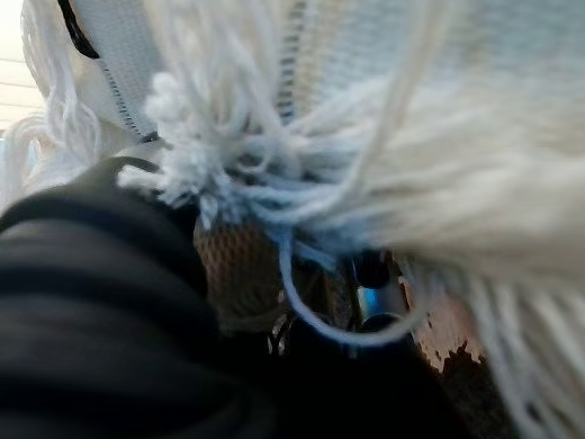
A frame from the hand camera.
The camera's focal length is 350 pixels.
Give the pixel coordinates of a fringe. If it isn't there, say "missing".
[414, 157]

